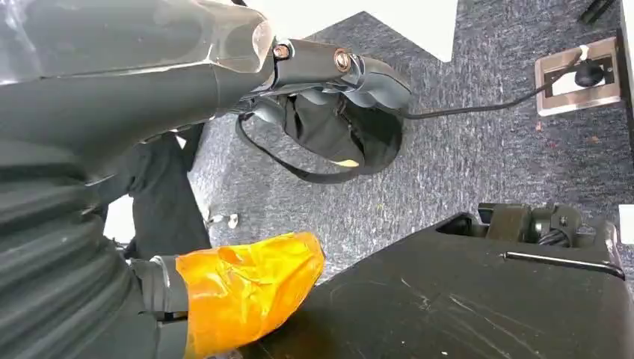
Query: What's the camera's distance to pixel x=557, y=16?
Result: I'd estimate 273 millimeters.
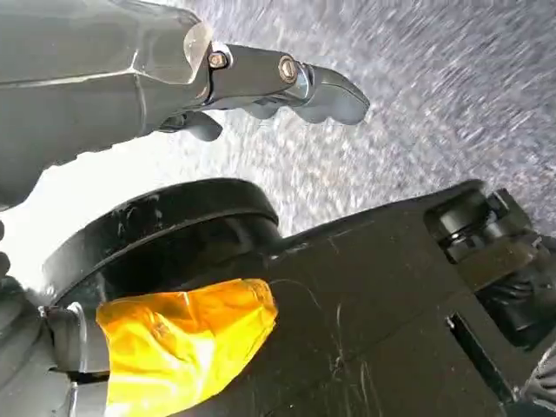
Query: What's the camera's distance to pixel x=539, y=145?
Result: I'd estimate 219 millimeters.
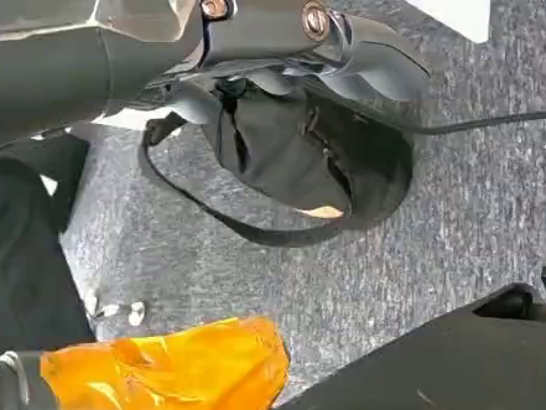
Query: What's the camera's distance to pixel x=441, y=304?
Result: I'd estimate 290 millimeters.
